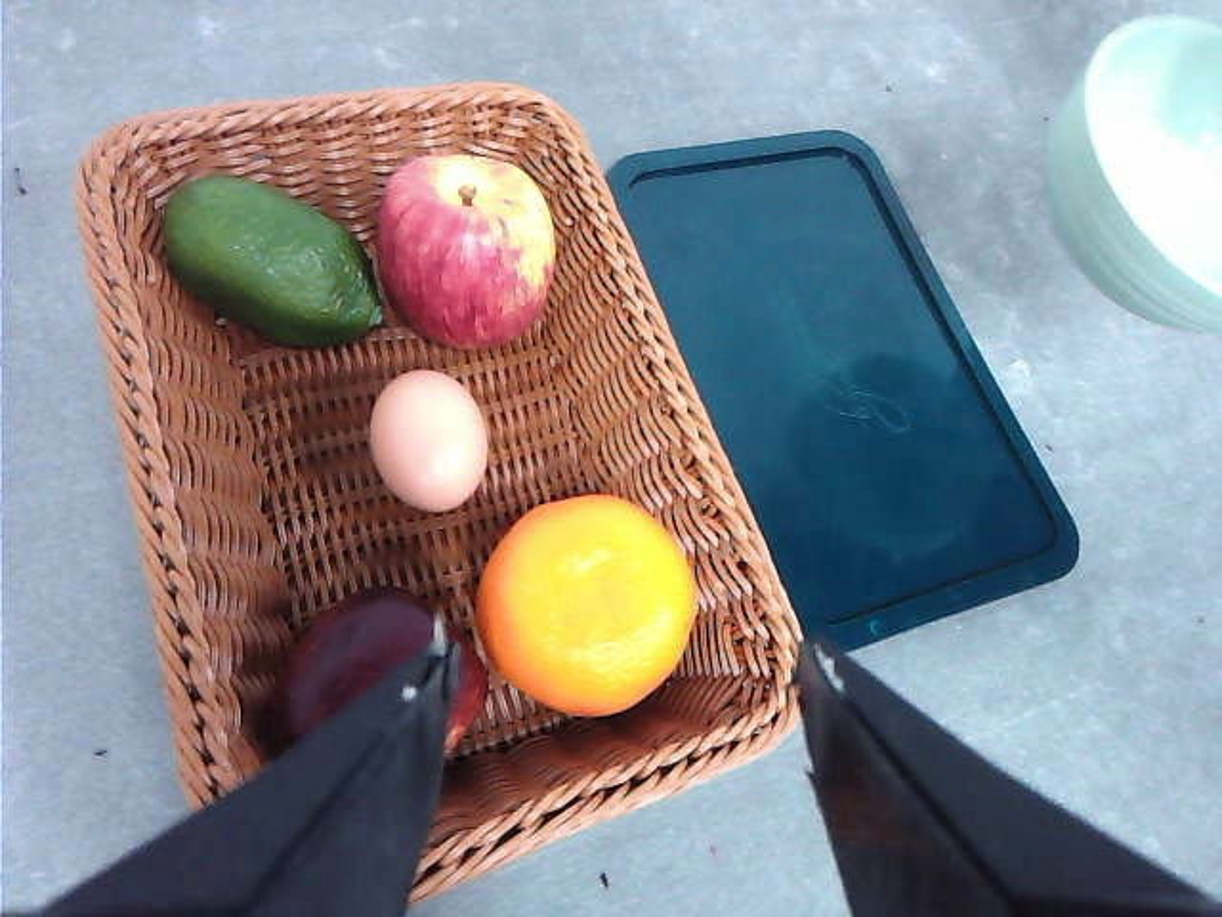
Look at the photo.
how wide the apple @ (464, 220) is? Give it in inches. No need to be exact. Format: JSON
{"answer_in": 3}

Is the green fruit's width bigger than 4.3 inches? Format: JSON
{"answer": false}

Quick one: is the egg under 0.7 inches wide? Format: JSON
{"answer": false}

